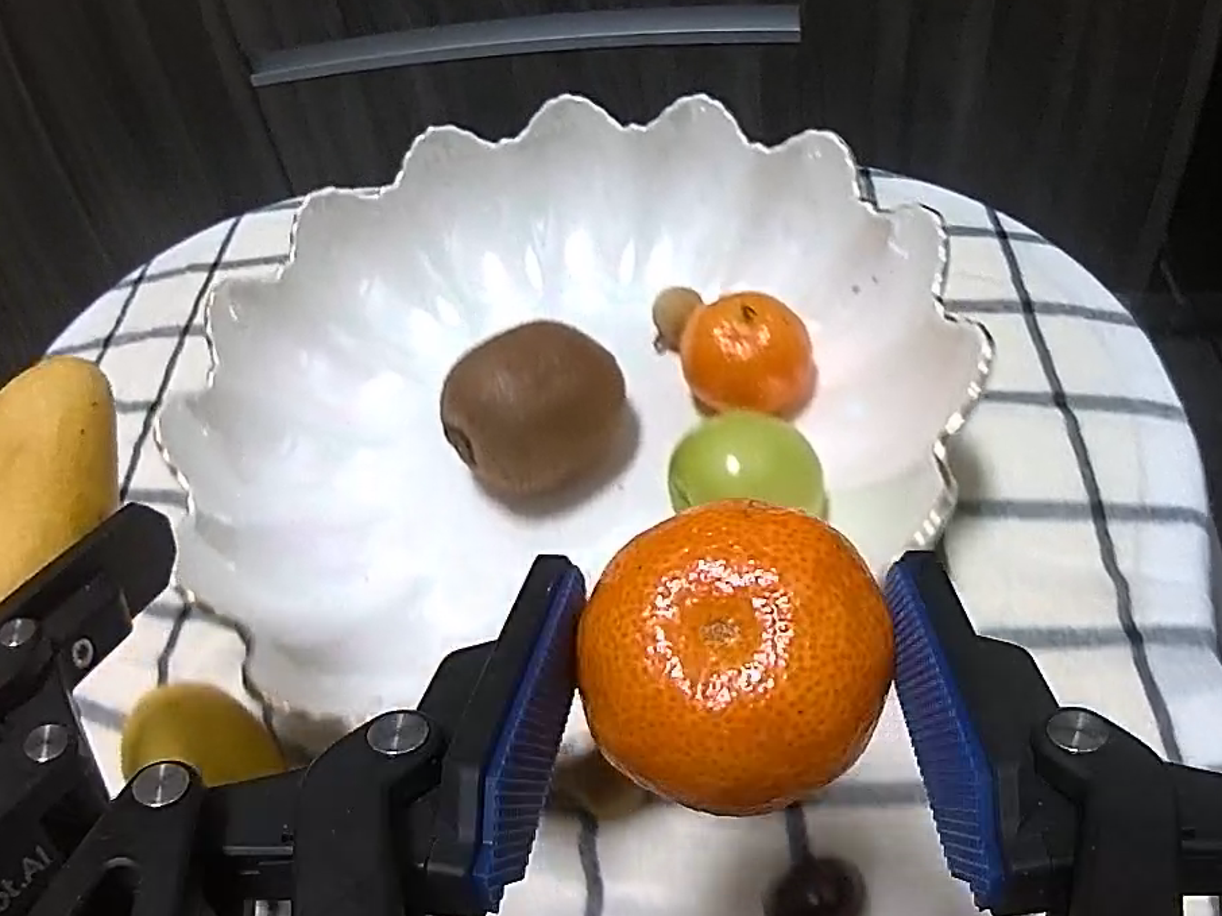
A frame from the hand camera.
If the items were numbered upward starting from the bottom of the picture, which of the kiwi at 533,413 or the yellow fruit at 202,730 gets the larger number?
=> The kiwi.
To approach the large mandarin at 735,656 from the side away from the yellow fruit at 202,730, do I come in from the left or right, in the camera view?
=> Right.
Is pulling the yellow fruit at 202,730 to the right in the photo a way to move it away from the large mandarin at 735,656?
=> No.
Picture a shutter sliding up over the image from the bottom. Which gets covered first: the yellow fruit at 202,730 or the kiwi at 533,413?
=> The yellow fruit.
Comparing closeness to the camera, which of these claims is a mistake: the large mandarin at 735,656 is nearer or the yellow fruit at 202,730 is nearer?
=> The yellow fruit is nearer.
